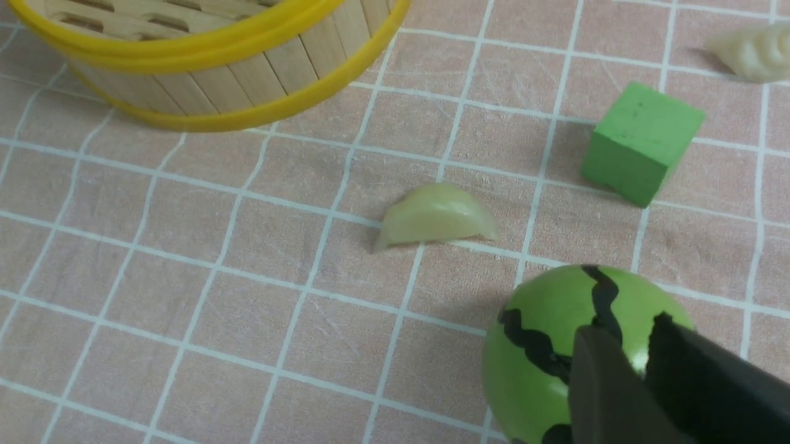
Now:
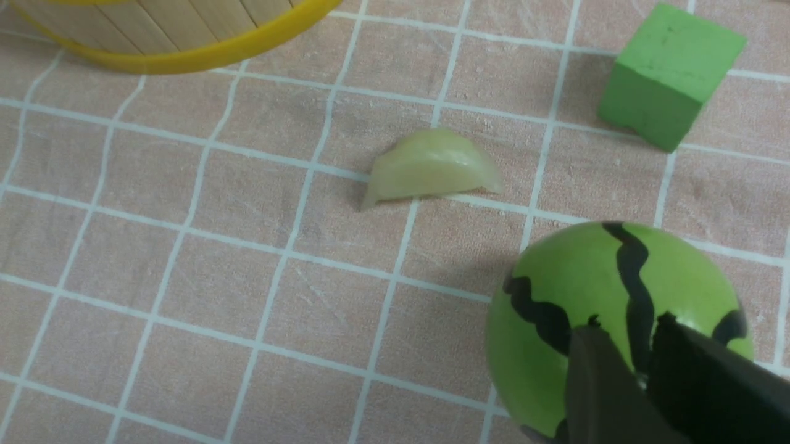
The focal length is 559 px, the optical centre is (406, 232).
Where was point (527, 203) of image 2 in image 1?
[520, 249]
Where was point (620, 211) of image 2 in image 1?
[601, 258]
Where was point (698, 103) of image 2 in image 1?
[665, 167]
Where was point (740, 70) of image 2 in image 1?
[705, 138]
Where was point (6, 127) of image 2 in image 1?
[59, 174]
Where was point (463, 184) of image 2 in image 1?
[463, 231]
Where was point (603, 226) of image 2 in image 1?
[582, 267]
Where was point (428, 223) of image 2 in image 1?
[433, 265]
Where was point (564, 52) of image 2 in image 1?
[552, 120]
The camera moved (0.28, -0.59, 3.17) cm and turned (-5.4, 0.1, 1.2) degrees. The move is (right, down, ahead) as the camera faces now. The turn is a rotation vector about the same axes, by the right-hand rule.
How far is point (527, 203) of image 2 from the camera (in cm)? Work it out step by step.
In image 1: (520, 249)
Lens distortion: small
Without the rotation = (520, 249) rotated by (5.4, -0.1, -1.2) degrees = (519, 194)
Shift in y = 194 - 203 = -9 px, too small to triangulate
Estimated depth ≈ 23.2 cm
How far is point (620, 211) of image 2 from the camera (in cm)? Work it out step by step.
In image 1: (601, 258)
Lens distortion: small
Without the rotation = (601, 258) rotated by (5.4, -0.1, -1.2) degrees = (600, 201)
Shift in x = 600 - 620 = -20 px
Pixels from centre = 600 - 406 = 194 px
Depth = (focal length * move right - pixels from centre * move ahead) / shift = (559 * 0.28 - 194 * 3.17) / (-20) = (156.52 - 614.98) / (-20) = -458.46 / (-20) = 22.9 cm
